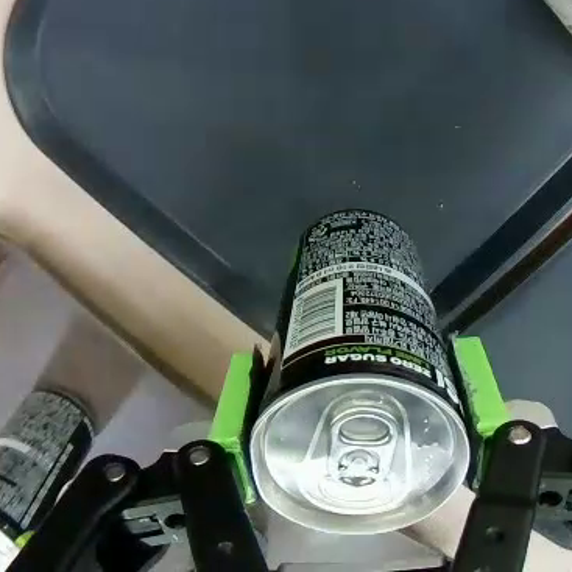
Quick check: width of the can?
1.8 in

Give me the depth of the can.
5.3 in

